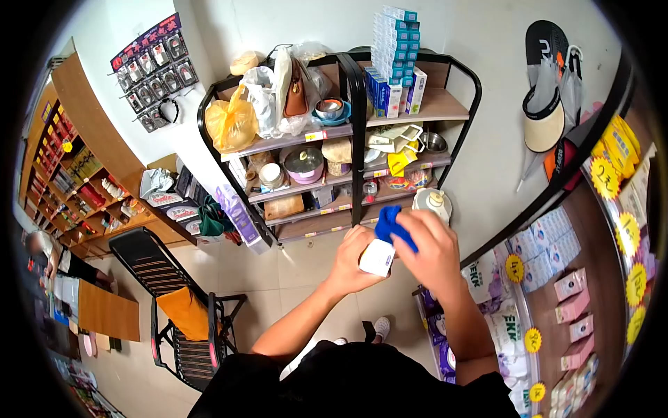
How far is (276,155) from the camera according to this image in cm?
135.6

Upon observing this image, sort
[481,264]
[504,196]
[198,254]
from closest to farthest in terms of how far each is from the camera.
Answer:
[481,264], [504,196], [198,254]

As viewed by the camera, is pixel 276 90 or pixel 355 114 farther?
pixel 355 114

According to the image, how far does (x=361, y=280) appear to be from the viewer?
0.33m

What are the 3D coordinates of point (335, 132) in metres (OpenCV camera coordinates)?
(-0.018, -0.337, 0.949)

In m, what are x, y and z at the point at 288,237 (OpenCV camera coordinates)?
(-0.432, 0.274, 1.766)

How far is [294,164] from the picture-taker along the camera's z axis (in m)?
1.18

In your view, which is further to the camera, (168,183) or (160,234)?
(160,234)

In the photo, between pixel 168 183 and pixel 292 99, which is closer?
pixel 292 99

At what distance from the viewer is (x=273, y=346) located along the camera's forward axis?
0.33m

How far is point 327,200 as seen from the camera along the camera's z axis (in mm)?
1422

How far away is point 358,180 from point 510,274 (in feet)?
3.13

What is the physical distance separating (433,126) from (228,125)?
1.32 meters

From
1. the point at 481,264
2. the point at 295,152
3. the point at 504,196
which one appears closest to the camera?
the point at 481,264

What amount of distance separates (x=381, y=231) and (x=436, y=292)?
125mm

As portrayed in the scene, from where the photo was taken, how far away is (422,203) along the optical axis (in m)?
1.31

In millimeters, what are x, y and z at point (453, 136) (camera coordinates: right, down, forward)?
(745, -449, 1189)

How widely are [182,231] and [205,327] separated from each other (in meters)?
1.00

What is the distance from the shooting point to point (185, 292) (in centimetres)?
89.3

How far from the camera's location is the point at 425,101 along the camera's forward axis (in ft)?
3.60

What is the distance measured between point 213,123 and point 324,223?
120.4 cm

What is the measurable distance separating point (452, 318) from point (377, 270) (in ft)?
0.52

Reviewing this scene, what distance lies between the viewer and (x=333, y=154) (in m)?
1.08
